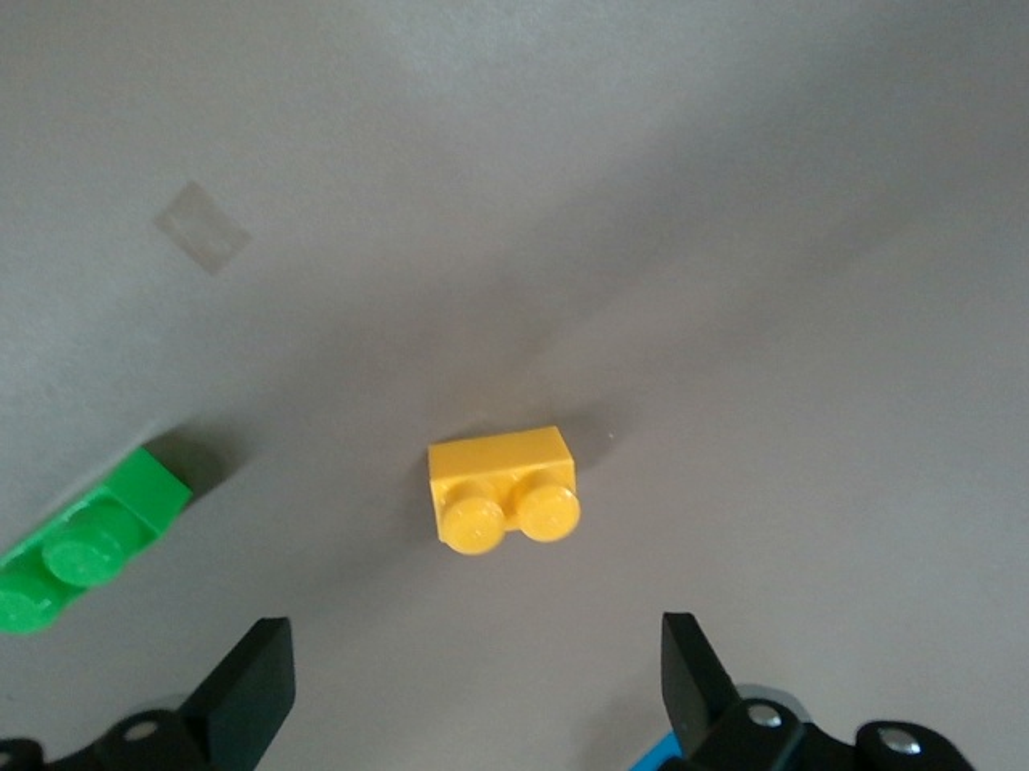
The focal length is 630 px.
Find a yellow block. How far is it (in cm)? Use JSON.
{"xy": [502, 482], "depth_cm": 26.8}
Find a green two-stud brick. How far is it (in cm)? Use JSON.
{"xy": [90, 538], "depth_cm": 22.5}
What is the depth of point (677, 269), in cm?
28.5
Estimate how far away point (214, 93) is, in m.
0.231
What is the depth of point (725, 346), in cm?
30.2
